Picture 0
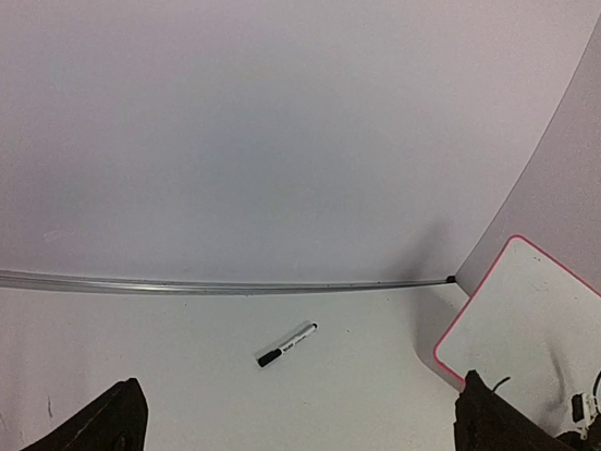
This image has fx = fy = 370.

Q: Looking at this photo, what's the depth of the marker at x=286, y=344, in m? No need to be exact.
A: 0.55
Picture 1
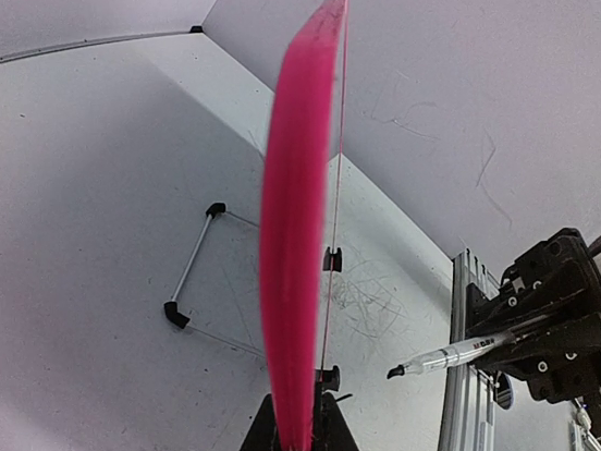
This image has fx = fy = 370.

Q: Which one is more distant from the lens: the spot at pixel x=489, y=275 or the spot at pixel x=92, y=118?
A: spot at pixel x=489, y=275
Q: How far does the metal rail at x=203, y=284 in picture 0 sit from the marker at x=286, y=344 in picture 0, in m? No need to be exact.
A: 0.18
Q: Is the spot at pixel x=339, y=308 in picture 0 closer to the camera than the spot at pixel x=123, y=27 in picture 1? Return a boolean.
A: false
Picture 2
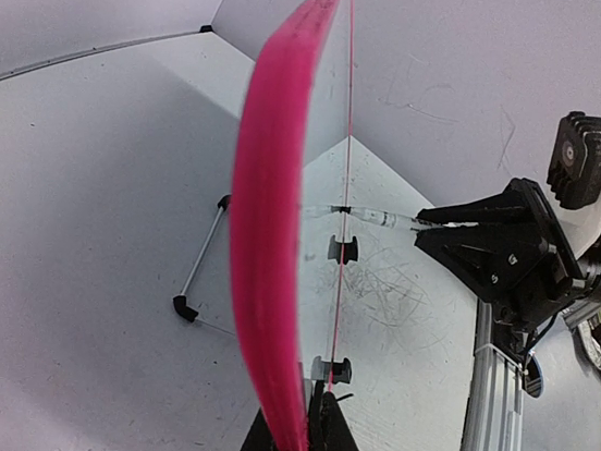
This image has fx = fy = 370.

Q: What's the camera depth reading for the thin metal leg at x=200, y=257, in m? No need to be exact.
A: 0.34
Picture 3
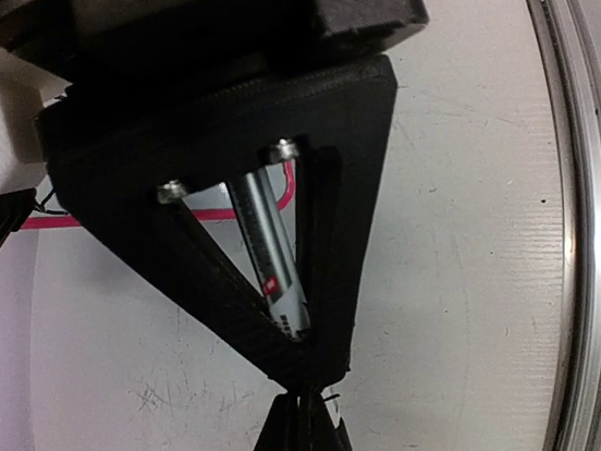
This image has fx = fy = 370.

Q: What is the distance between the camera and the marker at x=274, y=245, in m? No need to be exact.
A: 0.08
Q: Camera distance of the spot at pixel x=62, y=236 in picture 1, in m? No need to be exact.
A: 0.27
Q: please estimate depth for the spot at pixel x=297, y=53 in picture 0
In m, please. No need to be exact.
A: 0.46
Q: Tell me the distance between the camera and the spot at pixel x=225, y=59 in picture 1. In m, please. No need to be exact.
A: 0.67
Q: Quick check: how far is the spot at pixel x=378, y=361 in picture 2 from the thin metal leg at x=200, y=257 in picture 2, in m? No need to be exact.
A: 0.22
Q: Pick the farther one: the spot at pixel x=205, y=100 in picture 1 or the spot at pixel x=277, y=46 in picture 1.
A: spot at pixel x=277, y=46 in picture 1
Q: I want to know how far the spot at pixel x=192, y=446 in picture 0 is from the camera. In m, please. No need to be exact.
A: 0.36
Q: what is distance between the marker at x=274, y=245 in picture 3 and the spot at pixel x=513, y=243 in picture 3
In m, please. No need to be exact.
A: 0.18
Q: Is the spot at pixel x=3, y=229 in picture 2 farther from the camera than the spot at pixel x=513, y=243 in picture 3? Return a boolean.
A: true
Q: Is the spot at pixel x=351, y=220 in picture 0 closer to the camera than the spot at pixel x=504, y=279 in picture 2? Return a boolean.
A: false
